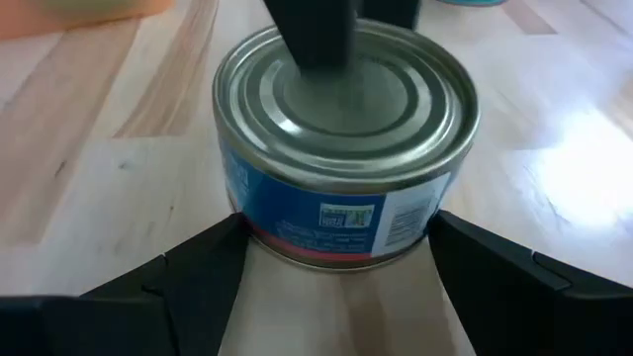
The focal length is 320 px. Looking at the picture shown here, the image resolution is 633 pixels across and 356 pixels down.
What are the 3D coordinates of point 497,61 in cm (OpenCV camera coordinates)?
(9.5, -5.9, 16.6)

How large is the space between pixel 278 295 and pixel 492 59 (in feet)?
0.523

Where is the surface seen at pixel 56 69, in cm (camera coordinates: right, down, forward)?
(-12.1, -5.0, 14.9)

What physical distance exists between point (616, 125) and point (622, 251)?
0.223 feet

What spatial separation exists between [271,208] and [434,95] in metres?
0.051

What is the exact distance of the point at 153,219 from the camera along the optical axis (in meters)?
0.105

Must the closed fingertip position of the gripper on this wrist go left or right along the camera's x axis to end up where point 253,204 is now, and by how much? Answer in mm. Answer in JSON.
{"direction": "left", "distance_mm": 26}

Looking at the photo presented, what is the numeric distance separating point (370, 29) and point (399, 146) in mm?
49

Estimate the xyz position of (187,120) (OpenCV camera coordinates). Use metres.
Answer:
(-0.053, -0.023, 0.133)

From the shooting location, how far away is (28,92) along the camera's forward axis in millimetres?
139

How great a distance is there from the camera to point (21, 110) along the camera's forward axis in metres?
0.132

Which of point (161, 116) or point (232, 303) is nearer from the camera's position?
point (232, 303)

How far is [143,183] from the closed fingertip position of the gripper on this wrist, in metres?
0.073

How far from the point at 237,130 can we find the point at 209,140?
58 mm

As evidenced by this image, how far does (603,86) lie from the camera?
15.6cm

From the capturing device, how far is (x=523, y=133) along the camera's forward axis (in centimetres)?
13.5

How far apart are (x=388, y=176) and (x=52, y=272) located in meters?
0.100

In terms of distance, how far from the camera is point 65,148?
0.121 metres

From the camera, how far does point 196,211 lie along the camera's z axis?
10.8cm

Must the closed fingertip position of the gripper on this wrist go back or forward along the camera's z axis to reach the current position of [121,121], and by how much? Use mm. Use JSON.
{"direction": "forward", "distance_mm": 22}

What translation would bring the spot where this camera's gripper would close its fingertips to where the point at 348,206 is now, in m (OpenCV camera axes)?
(-0.003, -0.012, -0.038)

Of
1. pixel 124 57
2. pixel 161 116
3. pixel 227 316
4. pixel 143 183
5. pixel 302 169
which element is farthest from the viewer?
pixel 124 57

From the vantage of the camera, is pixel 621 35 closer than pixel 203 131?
No

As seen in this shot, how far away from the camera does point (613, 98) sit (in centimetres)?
15.2

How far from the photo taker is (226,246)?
0.086 metres

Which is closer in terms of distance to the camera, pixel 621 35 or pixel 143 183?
pixel 143 183

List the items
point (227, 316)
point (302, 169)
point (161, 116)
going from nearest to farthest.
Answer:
point (302, 169) < point (227, 316) < point (161, 116)
